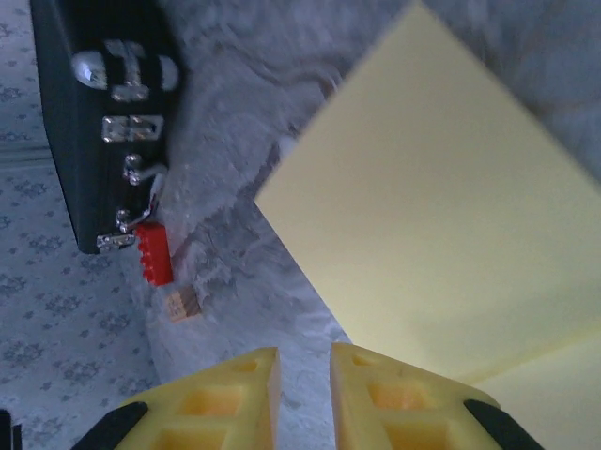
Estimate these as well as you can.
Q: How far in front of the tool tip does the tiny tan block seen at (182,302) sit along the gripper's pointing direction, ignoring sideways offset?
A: Approx. 21.3 centimetres.
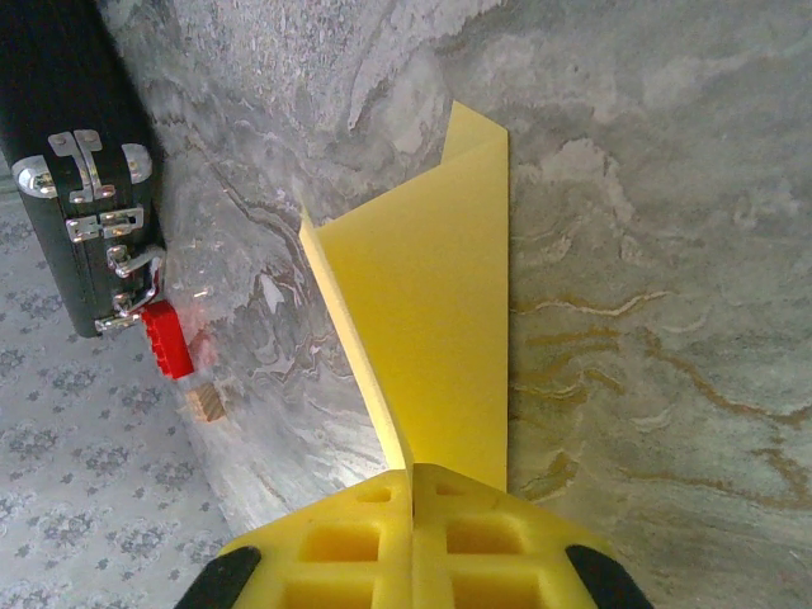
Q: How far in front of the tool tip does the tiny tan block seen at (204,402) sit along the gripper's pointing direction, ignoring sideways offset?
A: Approx. 25.7 centimetres.
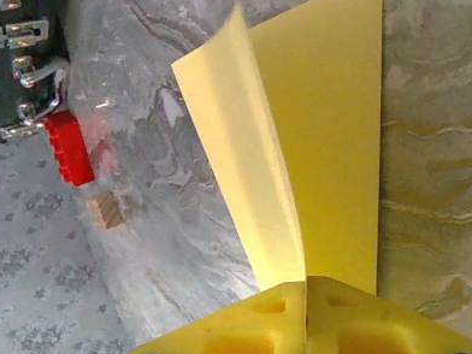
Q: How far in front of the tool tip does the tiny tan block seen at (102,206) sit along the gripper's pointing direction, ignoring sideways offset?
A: Approx. 25.6 centimetres.
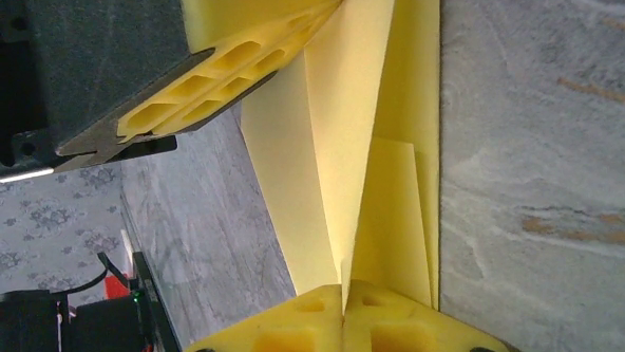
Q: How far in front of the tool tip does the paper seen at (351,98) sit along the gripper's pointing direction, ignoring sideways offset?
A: Approx. 2.4 centimetres.
